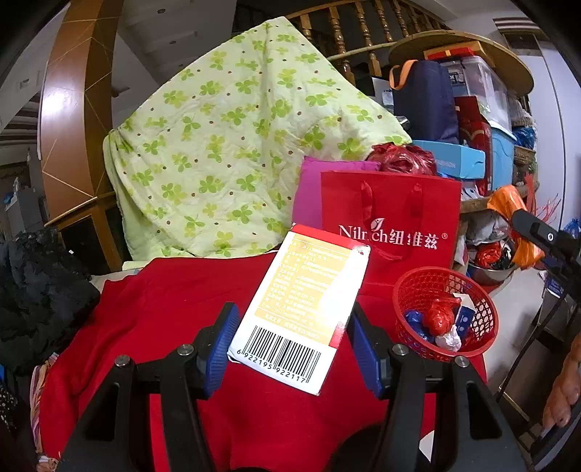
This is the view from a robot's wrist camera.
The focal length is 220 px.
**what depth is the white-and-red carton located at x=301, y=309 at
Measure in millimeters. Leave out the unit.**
102

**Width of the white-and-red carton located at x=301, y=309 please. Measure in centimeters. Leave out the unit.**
5

